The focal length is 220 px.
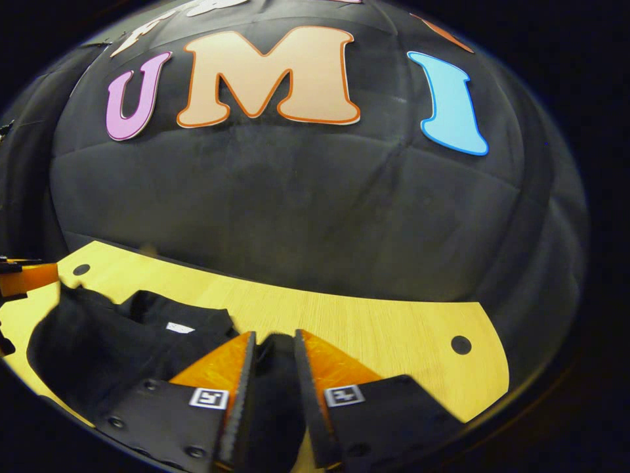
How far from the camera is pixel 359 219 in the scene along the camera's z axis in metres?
0.375

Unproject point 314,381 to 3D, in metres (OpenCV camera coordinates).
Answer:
(0.004, 0.073, 0.077)

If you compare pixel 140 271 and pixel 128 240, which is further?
pixel 128 240

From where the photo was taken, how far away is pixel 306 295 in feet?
1.235

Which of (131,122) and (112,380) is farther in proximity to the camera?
(131,122)

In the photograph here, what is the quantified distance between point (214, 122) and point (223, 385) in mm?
426

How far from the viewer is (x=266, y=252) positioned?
410 mm

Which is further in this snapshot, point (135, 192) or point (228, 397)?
point (135, 192)

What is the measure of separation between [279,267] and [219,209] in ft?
0.575

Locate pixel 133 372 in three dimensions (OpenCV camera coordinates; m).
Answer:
(-0.204, 0.181, 0.133)

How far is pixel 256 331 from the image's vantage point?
10.81 inches

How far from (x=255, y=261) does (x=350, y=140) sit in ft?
1.019

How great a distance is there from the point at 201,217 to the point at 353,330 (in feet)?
1.201

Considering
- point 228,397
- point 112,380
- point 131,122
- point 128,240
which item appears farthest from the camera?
point 128,240

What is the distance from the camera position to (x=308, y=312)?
0.332 meters

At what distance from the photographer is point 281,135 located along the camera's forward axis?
0.328 metres

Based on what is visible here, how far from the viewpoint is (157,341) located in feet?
0.655

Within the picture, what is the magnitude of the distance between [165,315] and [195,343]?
9.0 centimetres

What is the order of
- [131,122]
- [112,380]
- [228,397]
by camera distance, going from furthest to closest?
[131,122] > [112,380] > [228,397]

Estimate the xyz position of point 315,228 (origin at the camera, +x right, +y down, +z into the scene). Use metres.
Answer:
(0.003, -0.016, 0.387)

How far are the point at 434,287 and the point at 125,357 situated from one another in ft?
1.849

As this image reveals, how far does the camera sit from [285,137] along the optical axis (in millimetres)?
330

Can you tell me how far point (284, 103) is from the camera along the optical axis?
0.303 meters
